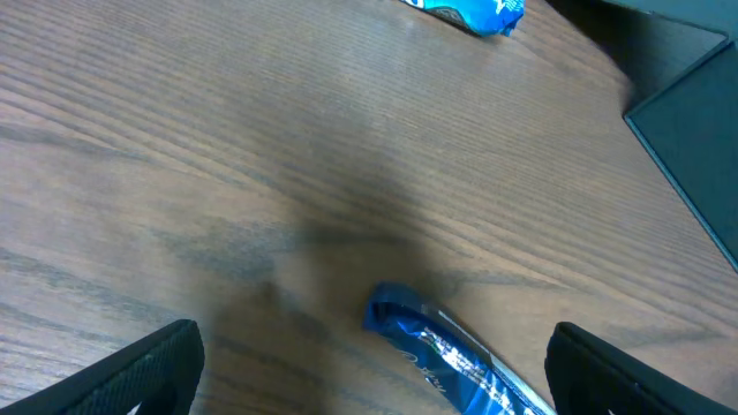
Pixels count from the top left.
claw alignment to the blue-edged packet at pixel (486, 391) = Right 5.4 cm / down 8.0 cm
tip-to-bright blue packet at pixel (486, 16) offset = Right 8.4 cm / up 7.8 cm / forward 23.6 cm
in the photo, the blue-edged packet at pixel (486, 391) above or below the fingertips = Below
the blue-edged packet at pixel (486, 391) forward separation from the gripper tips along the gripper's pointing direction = 4.7 cm
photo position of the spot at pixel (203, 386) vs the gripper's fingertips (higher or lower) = Lower
